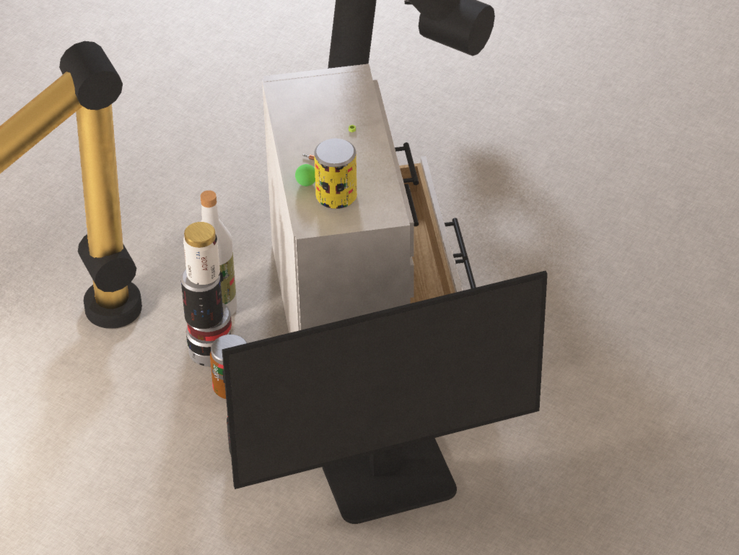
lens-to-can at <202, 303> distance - 4.3 meters
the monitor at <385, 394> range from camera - 4.1 meters
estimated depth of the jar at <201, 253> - 4.2 meters
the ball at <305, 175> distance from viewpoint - 4.1 meters
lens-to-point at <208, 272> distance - 4.3 meters
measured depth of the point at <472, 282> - 4.5 meters
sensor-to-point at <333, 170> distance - 4.0 meters
